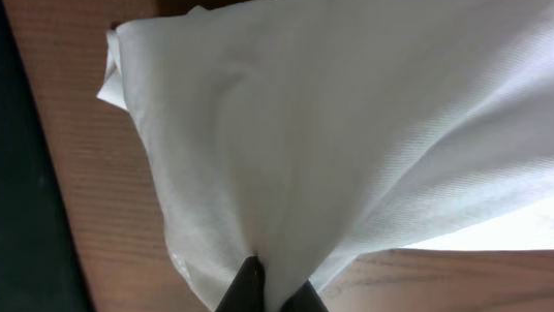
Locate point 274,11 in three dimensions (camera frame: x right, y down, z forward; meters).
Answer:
(-0.001, -0.056, 0.131)

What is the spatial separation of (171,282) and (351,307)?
12.1 cm

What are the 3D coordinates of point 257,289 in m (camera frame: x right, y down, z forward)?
(-0.004, 0.029, 0.074)

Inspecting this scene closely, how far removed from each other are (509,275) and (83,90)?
0.265 meters

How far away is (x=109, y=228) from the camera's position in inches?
7.56

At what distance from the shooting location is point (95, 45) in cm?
14.3

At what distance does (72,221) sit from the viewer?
189 millimetres

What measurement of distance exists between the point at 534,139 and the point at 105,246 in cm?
23.3

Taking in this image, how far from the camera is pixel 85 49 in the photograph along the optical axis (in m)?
0.143

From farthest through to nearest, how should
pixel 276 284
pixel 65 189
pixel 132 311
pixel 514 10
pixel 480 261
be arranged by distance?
pixel 132 311 > pixel 480 261 > pixel 65 189 > pixel 514 10 > pixel 276 284

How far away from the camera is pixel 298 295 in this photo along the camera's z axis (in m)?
0.070

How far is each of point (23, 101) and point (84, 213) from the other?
2.68 inches

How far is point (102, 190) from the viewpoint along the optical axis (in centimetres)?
17.9

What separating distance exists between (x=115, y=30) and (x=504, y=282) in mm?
263

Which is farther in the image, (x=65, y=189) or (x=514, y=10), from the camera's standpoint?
(x=65, y=189)

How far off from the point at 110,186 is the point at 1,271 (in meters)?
0.090

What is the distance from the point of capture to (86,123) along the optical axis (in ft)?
0.525

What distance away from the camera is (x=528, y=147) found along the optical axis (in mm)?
155

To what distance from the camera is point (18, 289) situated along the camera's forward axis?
200 millimetres

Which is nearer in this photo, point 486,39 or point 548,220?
point 486,39

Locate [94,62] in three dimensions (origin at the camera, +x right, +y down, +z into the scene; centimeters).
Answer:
(-8.1, -4.1, 14.6)

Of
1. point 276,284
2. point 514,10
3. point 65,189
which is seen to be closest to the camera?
point 276,284
